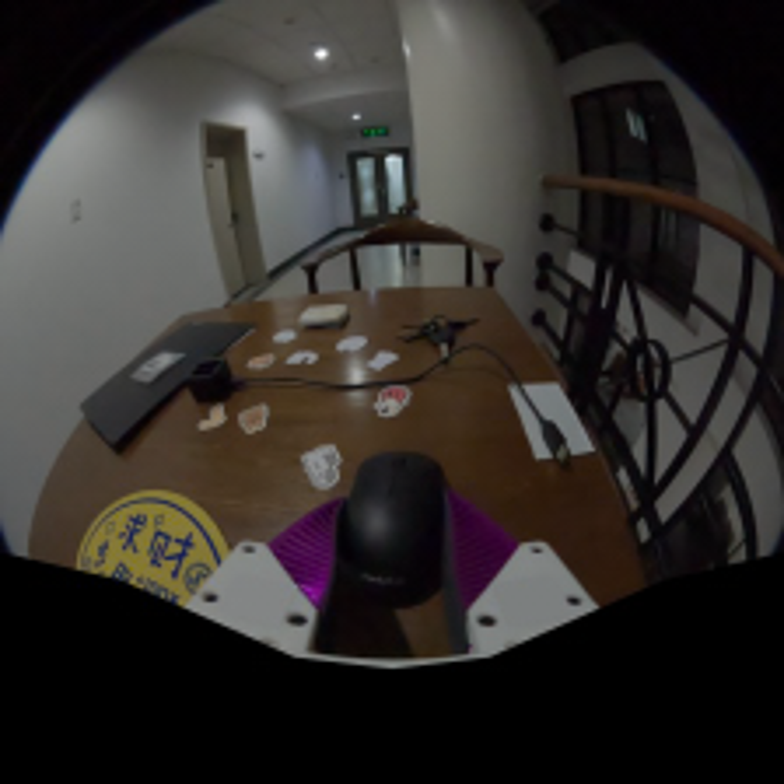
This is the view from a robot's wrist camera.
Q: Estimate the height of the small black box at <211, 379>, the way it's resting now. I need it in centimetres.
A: 3.2 cm.
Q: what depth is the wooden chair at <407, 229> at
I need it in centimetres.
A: 108.0 cm.
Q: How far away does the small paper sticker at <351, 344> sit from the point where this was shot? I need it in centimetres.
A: 39.1 cm.
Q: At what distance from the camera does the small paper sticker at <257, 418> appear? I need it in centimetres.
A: 28.5 cm.
